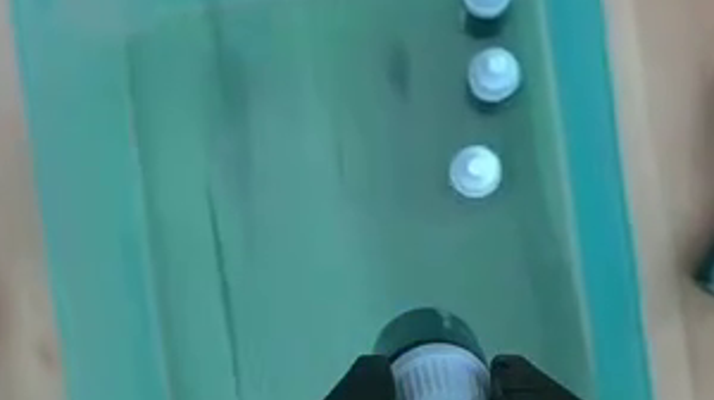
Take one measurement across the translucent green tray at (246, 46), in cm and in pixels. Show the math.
Real size: about 23.1 cm
Opposite edges: (49, 241), (620, 162)
Size in pixels = sqrt((620 - 49)^2 + (241 - 162)^2) = 576 px
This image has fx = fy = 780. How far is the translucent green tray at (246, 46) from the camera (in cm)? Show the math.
Distance from the camera = focal length * real size / size in pixels = 780 * 23.1 / 576 = 31.3 cm
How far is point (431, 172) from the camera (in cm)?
30.4
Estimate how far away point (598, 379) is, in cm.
29.9
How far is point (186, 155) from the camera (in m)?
0.313
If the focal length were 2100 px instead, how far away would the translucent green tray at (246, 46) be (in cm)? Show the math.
Distance from the camera = focal length * real size / size in pixels = 2100 * 23.1 / 576 = 84.2 cm
